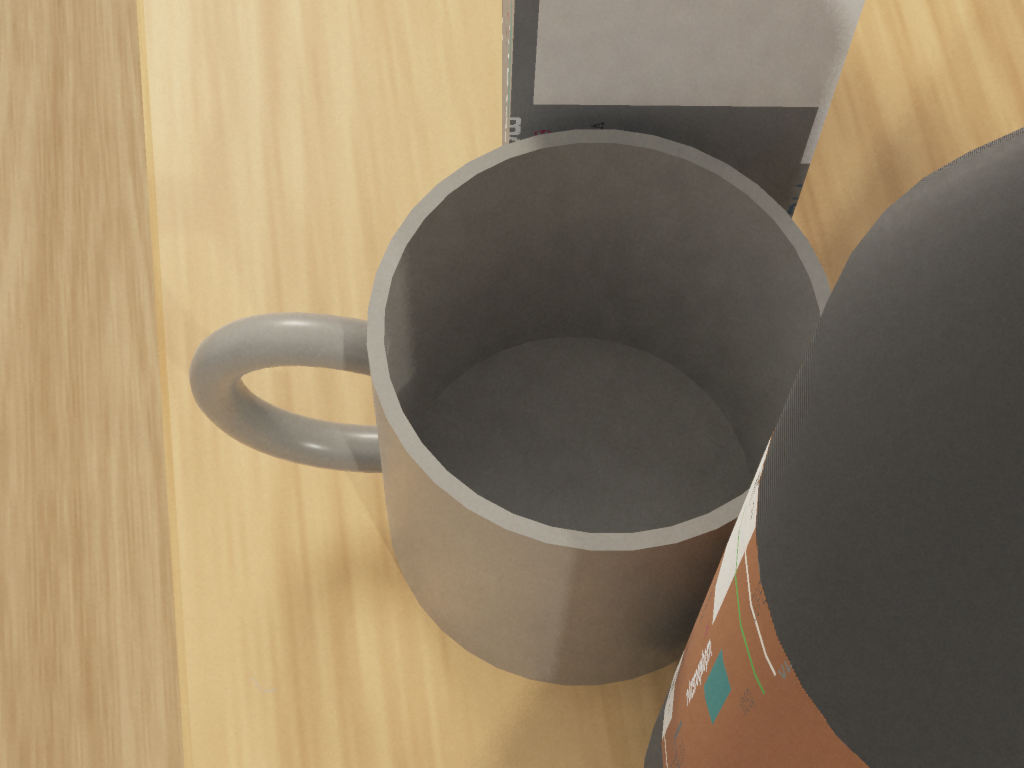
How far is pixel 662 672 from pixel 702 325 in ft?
0.241

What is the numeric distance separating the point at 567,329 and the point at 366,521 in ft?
0.204

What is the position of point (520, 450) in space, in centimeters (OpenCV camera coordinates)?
(0.2, 1.5, 36.8)

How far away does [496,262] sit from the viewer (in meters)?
0.340

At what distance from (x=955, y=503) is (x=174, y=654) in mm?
884

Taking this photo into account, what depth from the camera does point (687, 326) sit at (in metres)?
0.359

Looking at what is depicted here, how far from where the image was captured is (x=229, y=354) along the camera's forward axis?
0.306 metres

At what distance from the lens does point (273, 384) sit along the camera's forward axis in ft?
1.239

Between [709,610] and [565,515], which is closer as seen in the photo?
[709,610]

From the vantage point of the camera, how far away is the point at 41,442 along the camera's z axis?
3.434ft

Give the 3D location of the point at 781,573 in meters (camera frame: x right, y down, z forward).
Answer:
(0.031, 0.022, 0.192)

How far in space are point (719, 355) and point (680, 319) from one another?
1.1 centimetres

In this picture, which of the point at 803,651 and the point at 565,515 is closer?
the point at 803,651

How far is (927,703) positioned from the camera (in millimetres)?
168

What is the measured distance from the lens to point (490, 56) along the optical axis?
41.8 centimetres

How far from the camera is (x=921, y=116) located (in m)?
0.413

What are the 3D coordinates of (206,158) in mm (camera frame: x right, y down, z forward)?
(-73, -54, 403)

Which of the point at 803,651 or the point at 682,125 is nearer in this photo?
the point at 803,651

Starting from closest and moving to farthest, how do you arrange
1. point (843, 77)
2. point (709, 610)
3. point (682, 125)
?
point (709, 610) < point (682, 125) < point (843, 77)

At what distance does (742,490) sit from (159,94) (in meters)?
0.172

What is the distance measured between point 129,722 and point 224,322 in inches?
25.36

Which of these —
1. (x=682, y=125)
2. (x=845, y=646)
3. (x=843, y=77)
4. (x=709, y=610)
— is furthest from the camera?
(x=843, y=77)

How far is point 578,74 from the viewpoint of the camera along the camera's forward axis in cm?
30.3
